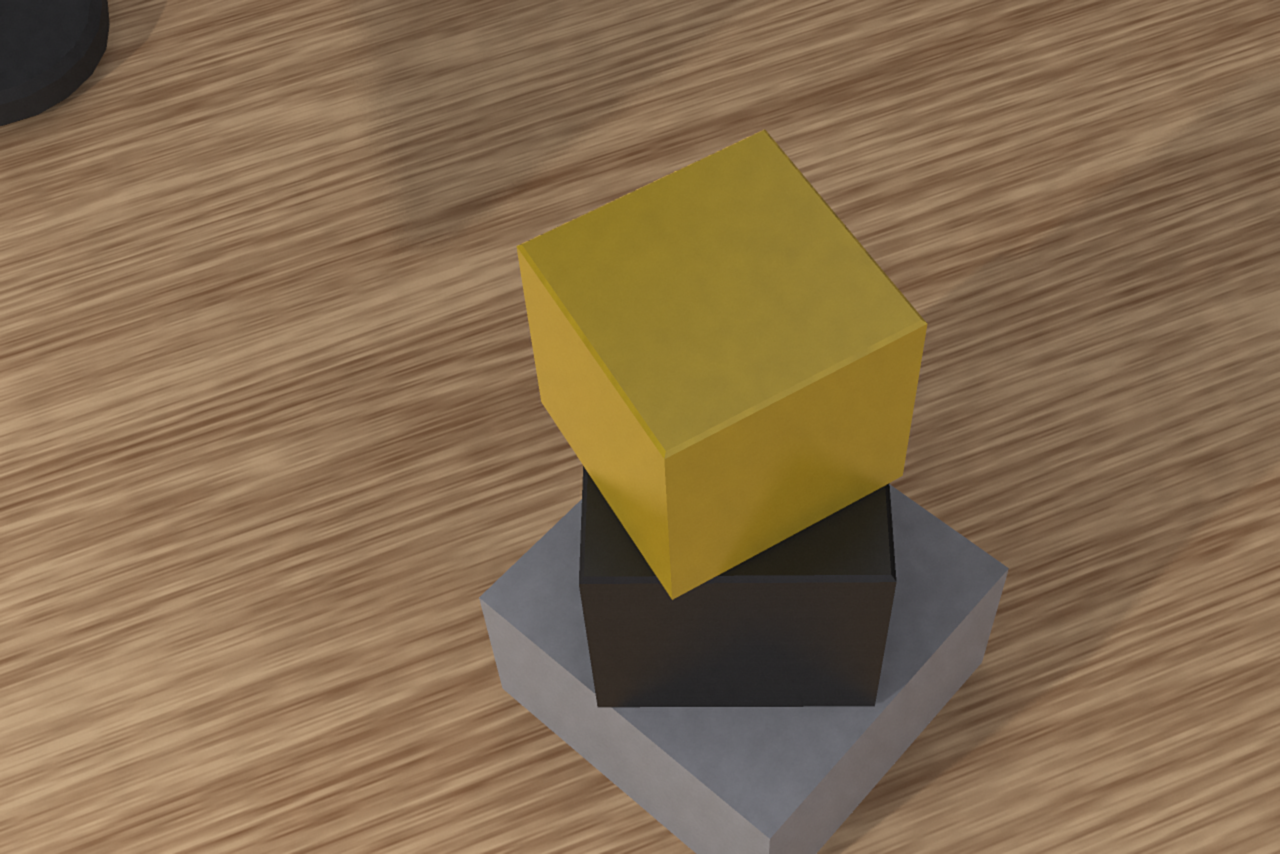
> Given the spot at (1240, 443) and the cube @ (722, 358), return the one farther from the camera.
The spot at (1240, 443).
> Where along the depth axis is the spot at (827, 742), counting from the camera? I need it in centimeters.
27.2 cm.
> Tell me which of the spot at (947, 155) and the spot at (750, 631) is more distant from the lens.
The spot at (947, 155).
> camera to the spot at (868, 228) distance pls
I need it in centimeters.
37.1 cm.
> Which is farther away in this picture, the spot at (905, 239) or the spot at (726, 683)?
The spot at (905, 239).
